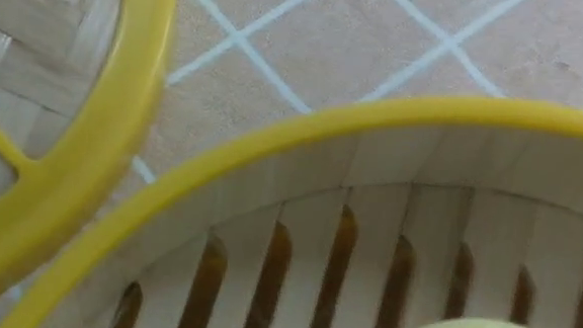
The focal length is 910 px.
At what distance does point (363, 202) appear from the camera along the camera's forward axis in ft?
0.800

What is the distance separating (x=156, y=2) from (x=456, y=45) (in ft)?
0.311

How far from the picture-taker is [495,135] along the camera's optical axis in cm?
20.7

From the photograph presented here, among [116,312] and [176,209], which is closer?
[176,209]

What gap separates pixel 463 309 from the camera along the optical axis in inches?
9.12

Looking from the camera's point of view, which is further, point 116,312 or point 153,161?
point 153,161

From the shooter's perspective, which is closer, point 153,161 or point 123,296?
point 123,296

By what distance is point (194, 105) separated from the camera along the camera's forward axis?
270 mm

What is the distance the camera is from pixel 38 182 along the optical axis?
0.759ft

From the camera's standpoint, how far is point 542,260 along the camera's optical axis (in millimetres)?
231

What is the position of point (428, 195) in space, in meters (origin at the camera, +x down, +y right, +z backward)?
(0.008, 0.035, -0.243)

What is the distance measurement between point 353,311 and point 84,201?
0.075 metres

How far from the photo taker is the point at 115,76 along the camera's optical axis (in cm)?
24.7

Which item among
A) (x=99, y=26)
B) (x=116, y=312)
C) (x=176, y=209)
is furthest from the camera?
(x=99, y=26)

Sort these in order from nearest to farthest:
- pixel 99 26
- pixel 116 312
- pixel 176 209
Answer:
pixel 176 209 < pixel 116 312 < pixel 99 26

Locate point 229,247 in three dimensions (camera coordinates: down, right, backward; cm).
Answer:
(2.2, -1.6, -23.8)

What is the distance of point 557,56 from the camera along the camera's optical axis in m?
0.295

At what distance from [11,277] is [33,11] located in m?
0.074

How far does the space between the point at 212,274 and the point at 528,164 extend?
0.268ft

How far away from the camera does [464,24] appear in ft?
0.972

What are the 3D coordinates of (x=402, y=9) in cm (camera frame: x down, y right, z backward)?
(-4.8, 3.4, -29.6)
